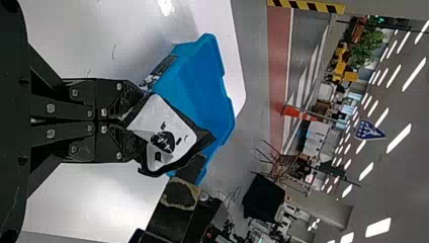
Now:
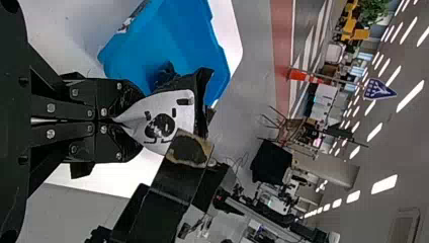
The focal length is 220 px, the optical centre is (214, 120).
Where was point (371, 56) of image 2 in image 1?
[361, 96]
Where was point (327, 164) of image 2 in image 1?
[319, 202]
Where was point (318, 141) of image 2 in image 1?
[310, 177]
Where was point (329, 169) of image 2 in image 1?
[321, 207]
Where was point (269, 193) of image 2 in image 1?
[260, 231]
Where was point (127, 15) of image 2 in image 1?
[148, 73]
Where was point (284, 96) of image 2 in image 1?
[278, 131]
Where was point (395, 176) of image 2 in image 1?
[388, 220]
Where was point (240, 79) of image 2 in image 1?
hidden
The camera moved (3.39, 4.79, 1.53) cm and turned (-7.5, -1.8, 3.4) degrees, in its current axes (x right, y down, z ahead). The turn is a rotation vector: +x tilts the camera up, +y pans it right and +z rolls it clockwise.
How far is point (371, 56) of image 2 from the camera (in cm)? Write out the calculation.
In image 1: (361, 96)
Lens distortion: small
Without the rotation = (361, 96) rotated by (7.5, 1.8, -3.4) degrees = (373, 56)
Parallax in x = 373 - 371 = 2 px, too small to triangulate
Estimated depth ~ 798.2 cm
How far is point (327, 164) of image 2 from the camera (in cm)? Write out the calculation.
In image 1: (319, 202)
Lens distortion: small
Without the rotation = (319, 202) rotated by (7.5, 1.8, -3.4) degrees = (327, 165)
Parallax in y = 165 - 164 = 1 px, too small to triangulate
Estimated depth ~ 638.0 cm
